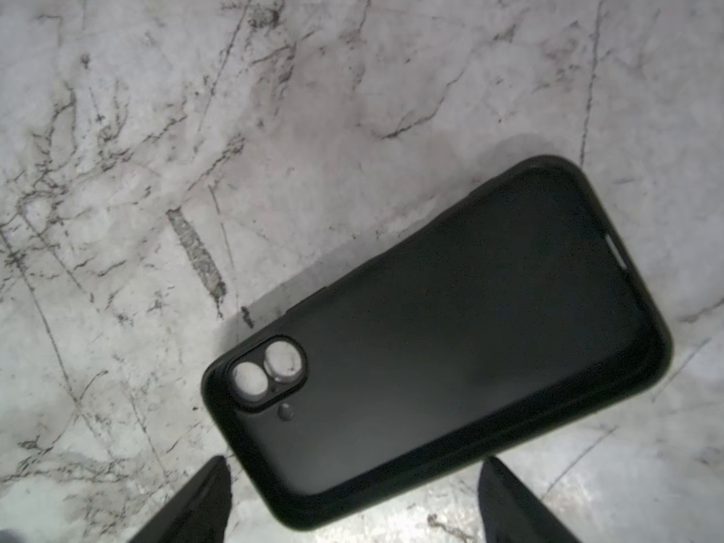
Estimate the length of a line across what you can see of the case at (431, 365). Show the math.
True size ≈ 15.4 cm
Edges: (247, 474), (627, 250)
Apparent size = √((627 − 247)² + (474 − 250)²) = 441 px
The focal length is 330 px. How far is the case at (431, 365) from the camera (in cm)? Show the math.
Depth = focal length × true size ÷ apparent size = 330 × 15.4 ÷ 441 = 11.5 cm
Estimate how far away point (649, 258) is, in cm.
10.2
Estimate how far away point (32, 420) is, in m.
0.174
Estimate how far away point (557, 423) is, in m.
0.108
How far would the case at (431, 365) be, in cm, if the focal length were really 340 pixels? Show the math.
Depth = focal length × true size ÷ apparent size = 340 × 15.4 ÷ 441 = 11.9 cm
